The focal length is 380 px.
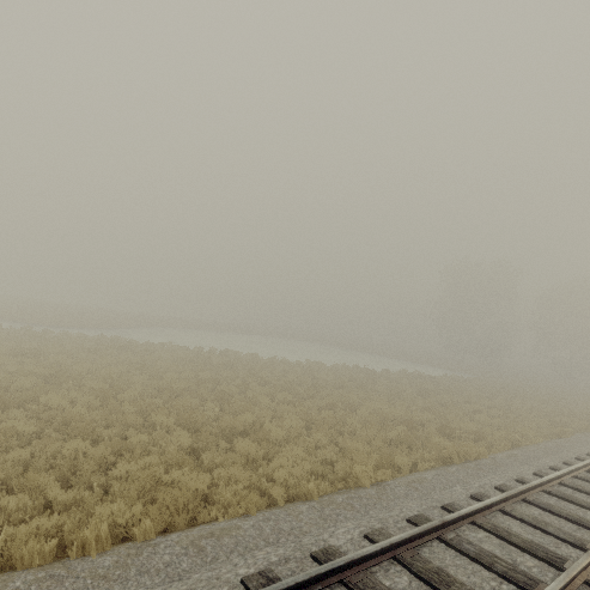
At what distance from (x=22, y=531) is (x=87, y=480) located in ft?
6.55

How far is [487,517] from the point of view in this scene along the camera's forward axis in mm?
6783

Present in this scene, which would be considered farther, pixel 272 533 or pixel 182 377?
pixel 182 377

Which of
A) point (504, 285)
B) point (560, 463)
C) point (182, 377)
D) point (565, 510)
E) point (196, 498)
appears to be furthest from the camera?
point (504, 285)

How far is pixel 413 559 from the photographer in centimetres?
501

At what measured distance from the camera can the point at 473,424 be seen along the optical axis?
47.8ft

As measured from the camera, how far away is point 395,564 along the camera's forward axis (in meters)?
4.93

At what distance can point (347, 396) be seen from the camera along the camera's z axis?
1615 cm

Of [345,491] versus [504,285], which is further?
[504,285]

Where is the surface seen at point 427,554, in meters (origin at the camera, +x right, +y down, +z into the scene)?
(1.89, 3.74, 5.28)

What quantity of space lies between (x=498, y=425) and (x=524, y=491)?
25.8 ft

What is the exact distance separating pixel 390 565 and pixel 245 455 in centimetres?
430

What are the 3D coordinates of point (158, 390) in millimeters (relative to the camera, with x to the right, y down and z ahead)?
(-5308, 3792, 14244)

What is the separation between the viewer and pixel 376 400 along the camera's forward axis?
56.7 feet

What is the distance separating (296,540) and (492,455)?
891 centimetres

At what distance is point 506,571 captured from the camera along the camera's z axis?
16.7 ft

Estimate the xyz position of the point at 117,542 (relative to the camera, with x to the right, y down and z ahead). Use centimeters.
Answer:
(-269, 378, 533)

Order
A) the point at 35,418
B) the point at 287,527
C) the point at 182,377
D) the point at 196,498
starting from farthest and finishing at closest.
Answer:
the point at 182,377, the point at 35,418, the point at 196,498, the point at 287,527

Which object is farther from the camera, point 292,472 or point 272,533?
point 292,472
